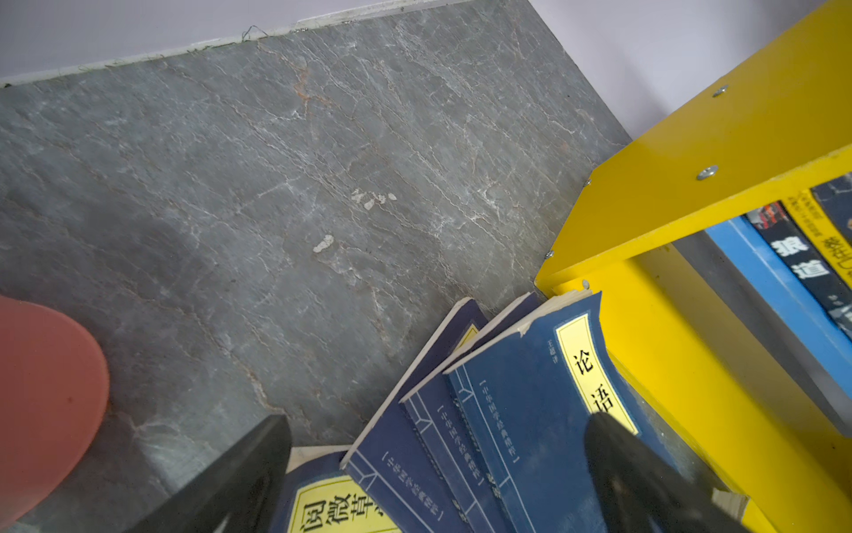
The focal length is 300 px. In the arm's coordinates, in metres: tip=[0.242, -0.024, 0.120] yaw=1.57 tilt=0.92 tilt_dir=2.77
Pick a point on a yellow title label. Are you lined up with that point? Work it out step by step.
Yellow title label: at (593, 382)
Spot straight below the gripper: (351, 411)
Gap right in the picture: about 0.165 m
Gap up in the picture: about 0.015 m
Picture right, in the arm's axes = (cos(yaw), sin(yaw)) = (cos(1.57), sin(1.57)) = (0.001, 1.000)
Picture up, in the arm's axes = (-sin(yaw), cos(yaw)) = (-1.000, 0.001)
Move = gap right * picture right + gap up * picture up = 0.165 * (0.001, 1.000) + 0.015 * (-1.000, 0.001) = (-0.015, 0.165) m
Goal = tip + move = (0.242, -0.024) + (-0.015, 0.165) = (0.227, 0.141) m
Length of the move = sqrt((-0.015)^2 + 0.165^2) = 0.166 m
Lined up (within 0.02 m)? 0.166 >= 0.02, so no
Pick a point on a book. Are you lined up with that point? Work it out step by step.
Book: at (386, 461)
Spot straight below the gripper: (351, 411)
Gap right in the picture: about 0.016 m
Gap up in the picture: about -0.023 m
Picture right, in the arm's axes = (cos(yaw), sin(yaw)) = (cos(1.57), sin(1.57)) = (0.001, 1.000)
Picture up, in the arm's axes = (-sin(yaw), cos(yaw)) = (-1.000, 0.001)
Move = gap right * picture right + gap up * picture up = 0.016 * (0.001, 1.000) + (-0.023) * (-1.000, 0.001) = (0.023, 0.016) m
Goal = tip + move = (0.242, -0.024) + (0.023, 0.016) = (0.265, -0.008) m
Length of the move = sqrt(0.023^2 + 0.016^2) = 0.028 m
Lined up (within 0.02 m)? 0.028 >= 0.02, so no
